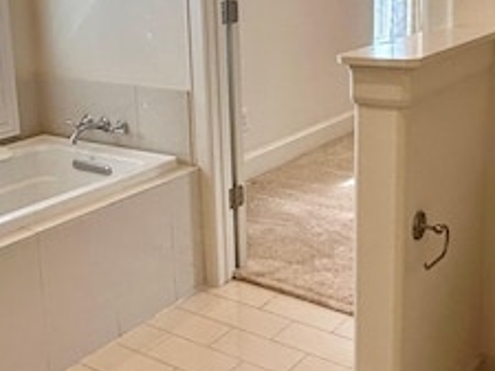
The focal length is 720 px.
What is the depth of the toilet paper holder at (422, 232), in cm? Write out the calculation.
Edge pixels: (418, 209), (439, 264)
Actual span ≈ 13.8 cm
Span in pixels = √((439 − 418)² + (264 − 209)²) = 59 px
Depth = focal length × actual span / span in pixels = 720 × 13.8 / 59 = 168.4 cm
